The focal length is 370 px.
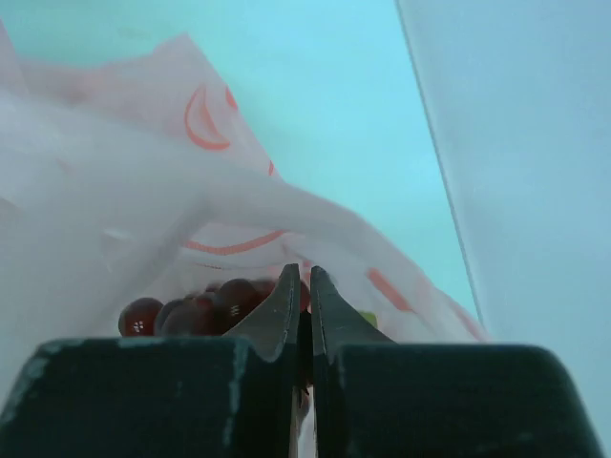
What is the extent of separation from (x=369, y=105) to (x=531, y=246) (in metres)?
0.275

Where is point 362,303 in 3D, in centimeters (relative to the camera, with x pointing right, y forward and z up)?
(5.4, 38.4, -7.4)

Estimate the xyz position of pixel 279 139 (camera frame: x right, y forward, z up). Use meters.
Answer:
(-0.031, 0.380, 0.094)

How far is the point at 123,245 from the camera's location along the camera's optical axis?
26.7 cm

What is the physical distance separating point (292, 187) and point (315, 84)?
0.467ft

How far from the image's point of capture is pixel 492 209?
1.670 feet

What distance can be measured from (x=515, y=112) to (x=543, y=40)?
0.084 metres

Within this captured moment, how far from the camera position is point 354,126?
17.82 inches

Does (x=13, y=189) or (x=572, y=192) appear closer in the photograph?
(x=13, y=189)

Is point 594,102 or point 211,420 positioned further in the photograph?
point 594,102

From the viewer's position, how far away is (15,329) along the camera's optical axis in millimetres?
222

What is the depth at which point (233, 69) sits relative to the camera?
0.369m

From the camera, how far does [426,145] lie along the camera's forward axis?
0.533 m

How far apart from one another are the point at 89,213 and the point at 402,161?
36.8 cm

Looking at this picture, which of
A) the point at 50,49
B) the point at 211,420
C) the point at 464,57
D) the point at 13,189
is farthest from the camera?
the point at 464,57

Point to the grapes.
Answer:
[192,309]

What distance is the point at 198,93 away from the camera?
33.2 centimetres

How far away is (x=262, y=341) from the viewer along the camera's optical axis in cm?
7.8
